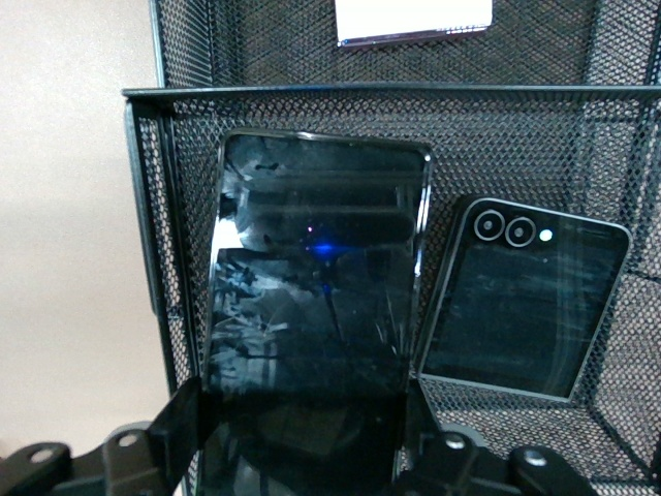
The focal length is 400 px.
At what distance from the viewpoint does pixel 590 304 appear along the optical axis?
16.7cm

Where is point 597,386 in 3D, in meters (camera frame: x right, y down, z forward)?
(0.172, 0.089, 0.258)

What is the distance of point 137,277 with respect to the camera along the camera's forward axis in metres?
0.31

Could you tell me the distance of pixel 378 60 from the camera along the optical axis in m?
0.27

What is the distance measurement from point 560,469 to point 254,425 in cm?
9.4

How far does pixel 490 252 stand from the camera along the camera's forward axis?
163 mm

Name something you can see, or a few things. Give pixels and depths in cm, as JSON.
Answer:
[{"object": "long black glossy slab phone", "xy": [316, 275], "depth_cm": 13.6}]

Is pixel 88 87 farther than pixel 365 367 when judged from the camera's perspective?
Yes

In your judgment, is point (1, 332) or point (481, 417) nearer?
point (481, 417)

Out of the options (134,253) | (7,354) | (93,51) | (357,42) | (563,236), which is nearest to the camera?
(563,236)

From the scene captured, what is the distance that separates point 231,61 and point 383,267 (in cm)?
19.7

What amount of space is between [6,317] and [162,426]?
28.9 cm

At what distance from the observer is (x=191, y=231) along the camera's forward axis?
6.85 inches

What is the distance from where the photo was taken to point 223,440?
0.462 feet

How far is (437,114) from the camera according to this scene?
8.04 inches

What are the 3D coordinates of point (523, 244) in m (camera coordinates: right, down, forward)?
(0.077, -0.002, 0.162)

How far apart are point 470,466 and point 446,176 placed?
0.507ft

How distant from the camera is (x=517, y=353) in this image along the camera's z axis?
0.569 ft
